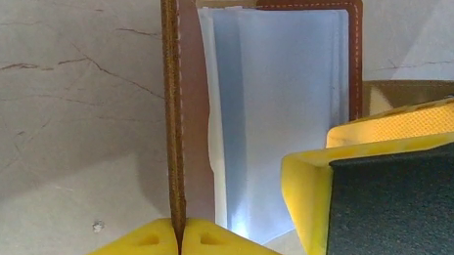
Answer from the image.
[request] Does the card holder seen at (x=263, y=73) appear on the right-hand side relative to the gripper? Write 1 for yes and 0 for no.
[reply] 1
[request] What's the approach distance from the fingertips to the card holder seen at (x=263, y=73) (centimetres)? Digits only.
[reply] 8.2
